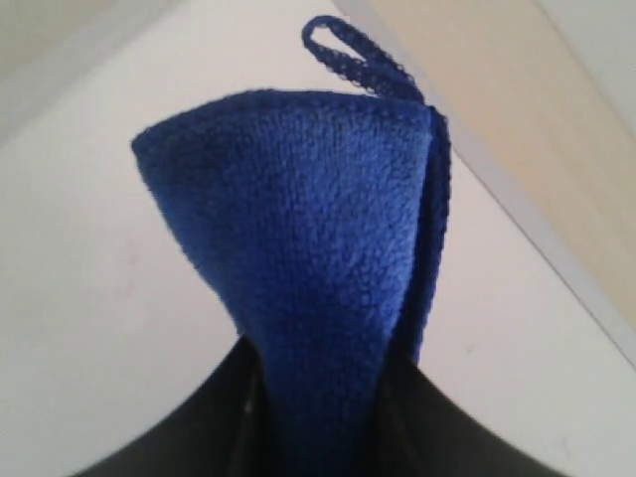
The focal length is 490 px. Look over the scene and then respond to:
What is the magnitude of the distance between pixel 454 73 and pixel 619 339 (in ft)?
0.559

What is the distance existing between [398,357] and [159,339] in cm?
11.1

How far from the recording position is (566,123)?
0.924 feet

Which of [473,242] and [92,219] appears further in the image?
[473,242]

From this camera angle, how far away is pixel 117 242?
0.580 ft

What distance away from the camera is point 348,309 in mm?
85

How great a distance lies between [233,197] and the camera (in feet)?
0.276

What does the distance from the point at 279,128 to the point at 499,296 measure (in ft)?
0.636

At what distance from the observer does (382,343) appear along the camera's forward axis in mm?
87

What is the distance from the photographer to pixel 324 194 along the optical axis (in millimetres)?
84

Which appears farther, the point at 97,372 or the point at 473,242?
the point at 473,242

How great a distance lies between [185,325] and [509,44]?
0.742 ft

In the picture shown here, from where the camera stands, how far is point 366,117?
3.36 inches

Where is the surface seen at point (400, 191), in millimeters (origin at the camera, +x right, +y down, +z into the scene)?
(15, -5, 89)

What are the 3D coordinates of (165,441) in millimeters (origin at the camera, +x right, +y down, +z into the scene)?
(-19, 29, 64)

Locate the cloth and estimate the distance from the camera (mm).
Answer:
[308,229], 83 mm

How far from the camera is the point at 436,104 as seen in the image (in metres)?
0.246

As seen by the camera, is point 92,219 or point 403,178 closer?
point 403,178
